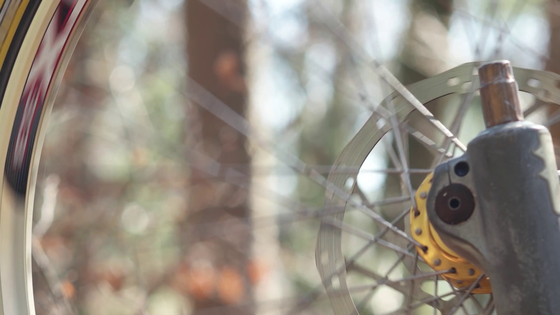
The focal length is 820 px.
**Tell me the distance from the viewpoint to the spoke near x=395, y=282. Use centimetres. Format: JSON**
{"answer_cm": 45.7}

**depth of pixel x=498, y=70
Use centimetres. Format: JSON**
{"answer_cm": 38.3}

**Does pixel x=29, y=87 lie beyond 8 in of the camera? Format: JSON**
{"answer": true}

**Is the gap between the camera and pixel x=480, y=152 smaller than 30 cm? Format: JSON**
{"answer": false}

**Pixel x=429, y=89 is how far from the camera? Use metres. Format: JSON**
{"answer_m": 0.464}

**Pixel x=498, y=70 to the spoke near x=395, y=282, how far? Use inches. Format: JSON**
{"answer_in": 5.4}

